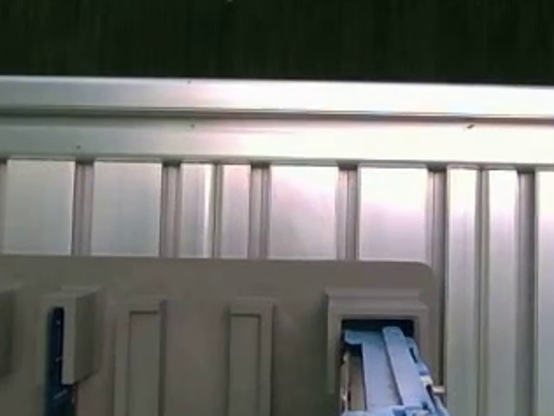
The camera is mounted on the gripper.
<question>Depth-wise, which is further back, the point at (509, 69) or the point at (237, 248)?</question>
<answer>point at (509, 69)</answer>
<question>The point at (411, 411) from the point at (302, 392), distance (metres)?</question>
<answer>0.135</answer>
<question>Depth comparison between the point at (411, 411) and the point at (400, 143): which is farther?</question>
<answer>point at (400, 143)</answer>
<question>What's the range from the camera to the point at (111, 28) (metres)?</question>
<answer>1.085</answer>
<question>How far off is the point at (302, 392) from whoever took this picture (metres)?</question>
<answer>0.298</answer>
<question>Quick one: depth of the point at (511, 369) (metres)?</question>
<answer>0.301</answer>
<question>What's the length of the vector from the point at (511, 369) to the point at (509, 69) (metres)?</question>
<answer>0.817</answer>
